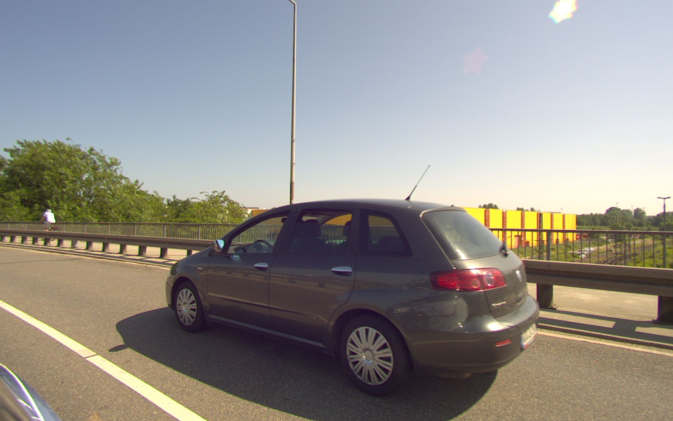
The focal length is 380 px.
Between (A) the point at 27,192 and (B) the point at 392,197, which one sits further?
(A) the point at 27,192

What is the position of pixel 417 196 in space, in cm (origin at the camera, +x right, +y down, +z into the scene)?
(65, -11, 308)

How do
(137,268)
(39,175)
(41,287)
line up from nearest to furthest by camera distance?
(41,287) → (137,268) → (39,175)

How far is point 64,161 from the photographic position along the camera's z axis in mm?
31836

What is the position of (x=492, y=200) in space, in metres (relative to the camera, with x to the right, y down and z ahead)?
(1.10, -0.07, 2.70)

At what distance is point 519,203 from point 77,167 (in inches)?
1538

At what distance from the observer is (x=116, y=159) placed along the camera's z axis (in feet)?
123

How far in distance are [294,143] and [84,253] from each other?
903 centimetres

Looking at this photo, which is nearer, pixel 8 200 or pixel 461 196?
pixel 461 196

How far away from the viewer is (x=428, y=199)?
9.88 ft

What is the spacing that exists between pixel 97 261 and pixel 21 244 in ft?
36.5

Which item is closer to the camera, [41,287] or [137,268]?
[41,287]

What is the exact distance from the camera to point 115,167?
3594 cm

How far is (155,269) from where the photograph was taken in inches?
396

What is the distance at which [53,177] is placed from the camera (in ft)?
101

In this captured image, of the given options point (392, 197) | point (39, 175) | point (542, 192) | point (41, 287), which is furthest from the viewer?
point (39, 175)

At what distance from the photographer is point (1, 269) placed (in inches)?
416

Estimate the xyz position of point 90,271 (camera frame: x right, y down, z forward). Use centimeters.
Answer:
(-667, 159, 1017)

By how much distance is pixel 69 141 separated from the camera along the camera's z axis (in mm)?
33367

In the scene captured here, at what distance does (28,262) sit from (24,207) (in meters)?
28.3

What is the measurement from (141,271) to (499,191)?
31.7 feet

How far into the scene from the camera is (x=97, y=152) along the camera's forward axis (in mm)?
35383

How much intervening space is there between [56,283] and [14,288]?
28.1 inches
